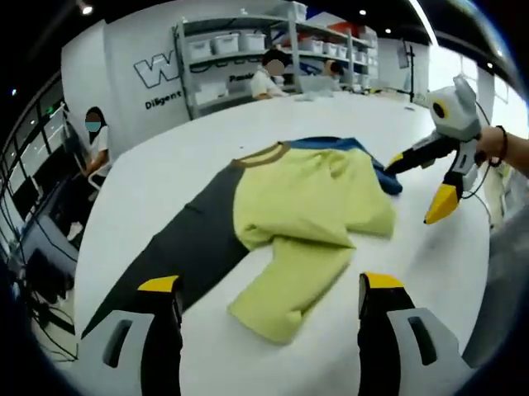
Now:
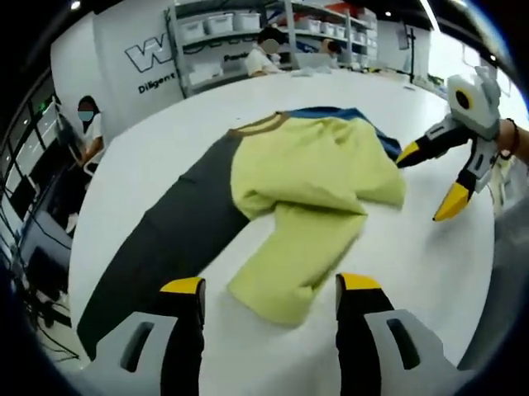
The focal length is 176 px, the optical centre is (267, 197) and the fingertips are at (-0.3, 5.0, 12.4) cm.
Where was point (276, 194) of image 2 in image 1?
[273, 228]
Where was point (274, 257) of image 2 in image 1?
[270, 284]
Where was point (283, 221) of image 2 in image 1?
[280, 252]
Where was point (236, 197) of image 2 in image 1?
[238, 230]
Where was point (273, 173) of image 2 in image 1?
[272, 207]
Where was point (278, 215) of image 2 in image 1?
[275, 247]
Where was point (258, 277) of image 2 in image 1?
[255, 301]
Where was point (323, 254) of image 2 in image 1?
[314, 282]
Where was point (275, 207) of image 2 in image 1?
[273, 240]
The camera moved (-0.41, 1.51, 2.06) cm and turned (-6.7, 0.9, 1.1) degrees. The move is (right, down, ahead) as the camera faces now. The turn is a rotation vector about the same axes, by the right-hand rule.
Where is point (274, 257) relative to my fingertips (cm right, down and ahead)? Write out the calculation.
Match in image 1: (270, 284)
Lens distortion: small
Corrected for the turn = (270, 284) rotated by (6.7, -0.9, -1.1) degrees = (269, 260)
Shift in x = 269 - 274 = -5 px, too small to triangulate
Estimated depth: about 14.5 cm
Right of the camera: about 0.6 cm
Down from the camera: about 5.1 cm
From the fingertips = (right, down, depth) - fingertips = (0.6, 5.1, 14.5) - (-0.3, 5.0, 12.4) = (0.9, 0.1, 2.1) cm
Between the fingers? no
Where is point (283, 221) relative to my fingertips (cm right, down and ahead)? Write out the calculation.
Match in image 1: (280, 252)
Lens distortion: small
Corrected for the turn = (280, 252) rotated by (6.7, -0.9, -1.1) degrees = (278, 230)
Shift in y = 230 - 221 = 9 px, too small to triangulate
Estimated depth: about 17.4 cm
Right of the camera = (x - centre x) * depth / focal length = (283 - 267) * 17.4 / 176 = 1.6 cm
Down from the camera = (y - centre y) * depth / focal length = (221 - 197) * 17.4 / 176 = 2.4 cm
From the fingertips = (right, down, depth) - fingertips = (1.6, 2.4, 17.4) - (-0.3, 5.0, 12.4) = (1.9, -2.6, 5.0) cm
Between the fingers? no
